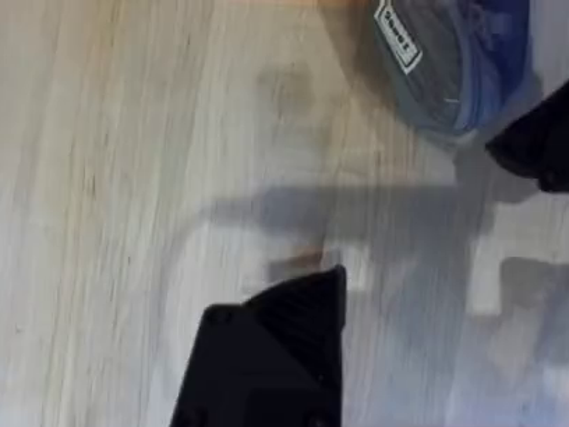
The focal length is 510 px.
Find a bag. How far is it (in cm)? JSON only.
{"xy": [452, 42], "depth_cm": 24.8}
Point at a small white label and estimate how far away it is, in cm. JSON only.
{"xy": [409, 55], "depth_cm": 27.4}
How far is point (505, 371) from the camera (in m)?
0.309
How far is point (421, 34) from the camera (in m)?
0.262
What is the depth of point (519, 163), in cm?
22.4
